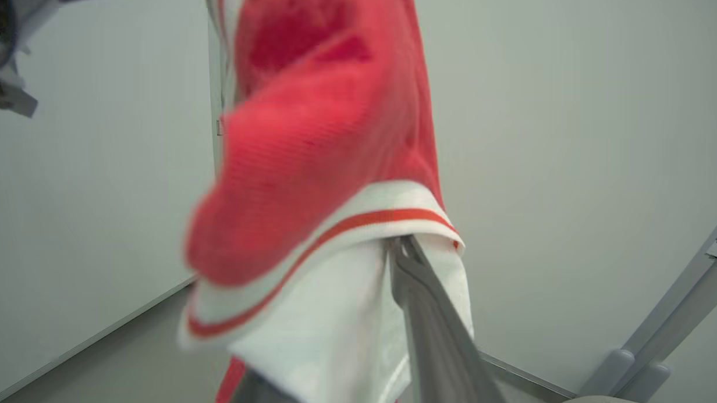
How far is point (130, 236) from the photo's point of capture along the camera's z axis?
0.545m

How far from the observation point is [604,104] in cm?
43.3

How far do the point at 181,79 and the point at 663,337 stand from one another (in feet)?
3.347

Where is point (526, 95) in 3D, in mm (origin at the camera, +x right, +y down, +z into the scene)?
(280, -177, 470)

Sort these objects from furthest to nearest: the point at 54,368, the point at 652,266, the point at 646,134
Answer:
the point at 54,368
the point at 652,266
the point at 646,134

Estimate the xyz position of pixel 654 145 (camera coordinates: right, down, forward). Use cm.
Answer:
(45.9, -8.7, 42.5)

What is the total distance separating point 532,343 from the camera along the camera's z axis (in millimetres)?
609

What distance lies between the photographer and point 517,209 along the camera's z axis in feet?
1.766

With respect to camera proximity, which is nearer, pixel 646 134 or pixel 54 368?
pixel 646 134

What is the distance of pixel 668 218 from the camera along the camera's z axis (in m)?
0.446

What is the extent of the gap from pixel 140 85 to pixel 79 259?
0.321 metres

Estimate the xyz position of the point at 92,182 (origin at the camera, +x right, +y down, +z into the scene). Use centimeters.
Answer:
(-44.2, -3.1, 45.4)

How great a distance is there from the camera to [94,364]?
0.556m

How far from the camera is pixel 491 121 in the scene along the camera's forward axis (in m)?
0.506

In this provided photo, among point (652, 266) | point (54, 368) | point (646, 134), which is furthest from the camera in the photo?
point (54, 368)

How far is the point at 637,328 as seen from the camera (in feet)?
1.684

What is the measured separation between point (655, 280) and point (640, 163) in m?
0.214

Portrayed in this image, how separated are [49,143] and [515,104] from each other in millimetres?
725

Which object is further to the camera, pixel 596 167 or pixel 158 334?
pixel 158 334

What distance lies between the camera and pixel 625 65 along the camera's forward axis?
0.405m

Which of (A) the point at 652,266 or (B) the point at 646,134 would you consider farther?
(A) the point at 652,266

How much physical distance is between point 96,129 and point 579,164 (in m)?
0.793

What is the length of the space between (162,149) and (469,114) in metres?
0.588
